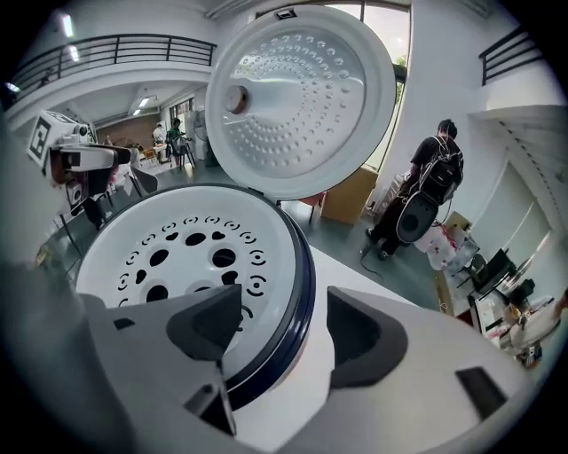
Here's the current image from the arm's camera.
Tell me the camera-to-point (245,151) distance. approximately 0.19m
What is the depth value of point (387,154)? approximately 1.86m
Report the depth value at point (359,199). approximately 1.59m
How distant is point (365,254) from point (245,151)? approximately 1.71m
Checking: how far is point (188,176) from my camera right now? approximately 2.73m
